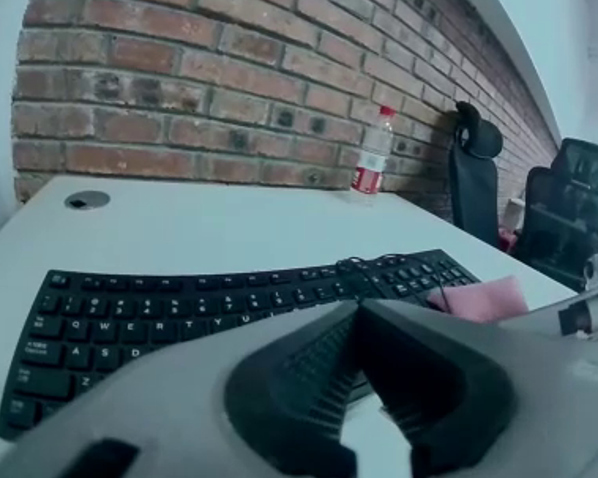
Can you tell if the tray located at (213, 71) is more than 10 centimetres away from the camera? I can't see the tray here.
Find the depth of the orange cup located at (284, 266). The camera can't see the orange cup from here.
